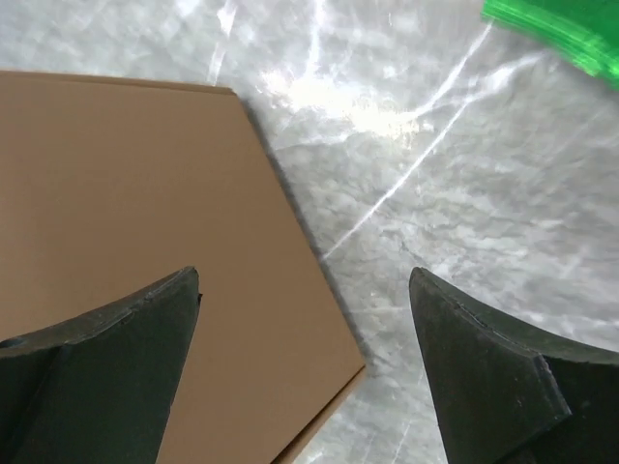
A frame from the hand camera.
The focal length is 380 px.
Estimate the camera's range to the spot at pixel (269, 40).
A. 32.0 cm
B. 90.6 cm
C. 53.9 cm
A
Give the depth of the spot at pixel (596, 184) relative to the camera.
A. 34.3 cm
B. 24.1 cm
B
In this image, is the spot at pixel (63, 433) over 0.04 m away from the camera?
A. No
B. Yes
B
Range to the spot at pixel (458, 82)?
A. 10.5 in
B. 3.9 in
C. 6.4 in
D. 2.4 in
A
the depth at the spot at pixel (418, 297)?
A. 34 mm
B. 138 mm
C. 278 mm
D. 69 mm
B
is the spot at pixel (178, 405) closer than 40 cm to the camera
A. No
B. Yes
B
